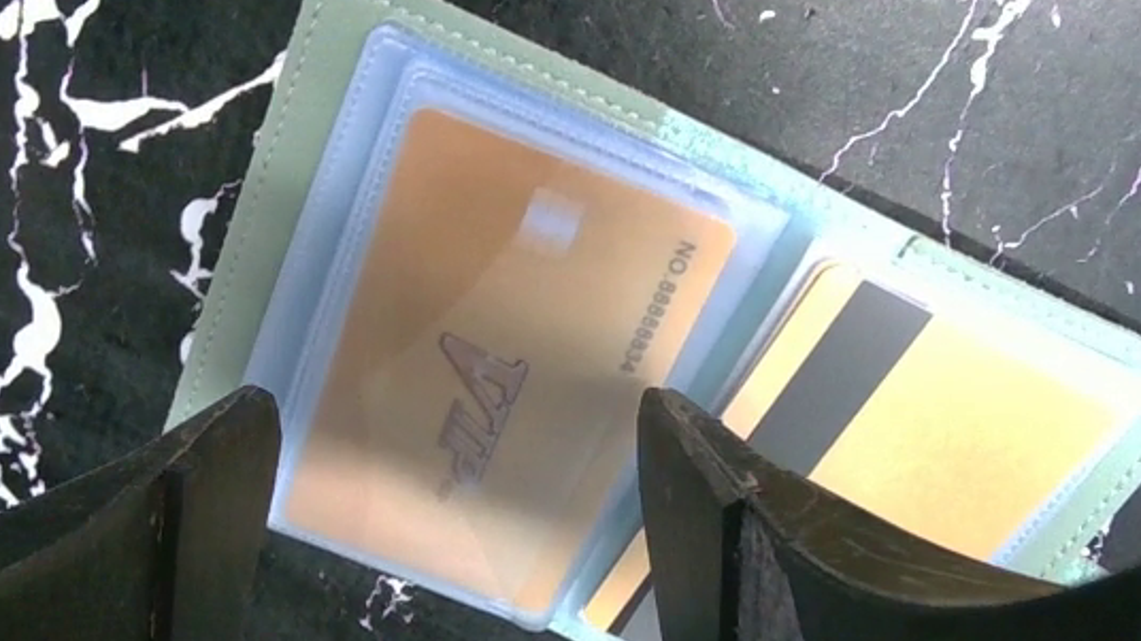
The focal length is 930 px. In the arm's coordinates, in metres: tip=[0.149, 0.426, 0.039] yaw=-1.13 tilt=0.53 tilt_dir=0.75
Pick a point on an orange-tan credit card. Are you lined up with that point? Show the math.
Orange-tan credit card: pixel (539, 269)
Where the gripper would land: (466, 375)
Gap right in the image: about 0.013 m
Gap up in the image: about 0.020 m
Image right, in the arm's axes = (cos(yaw), sin(yaw)) = (cos(-1.13), sin(-1.13)) = (0.427, -0.904)
Image up, in the arm's axes = (-sin(yaw), cos(yaw)) = (0.904, 0.427)
Move = gap right * image right + gap up * image up = 0.013 * (0.427, -0.904) + 0.020 * (0.904, 0.427) = (0.024, -0.003) m
New position = tip + move = (0.149, 0.426) + (0.024, -0.003) = (0.173, 0.423) m
Distance to move = sqrt(0.024^2 + (-0.003)^2) = 0.024 m
Lined up (within 0.02 m)? 0.024 >= 0.02, so no
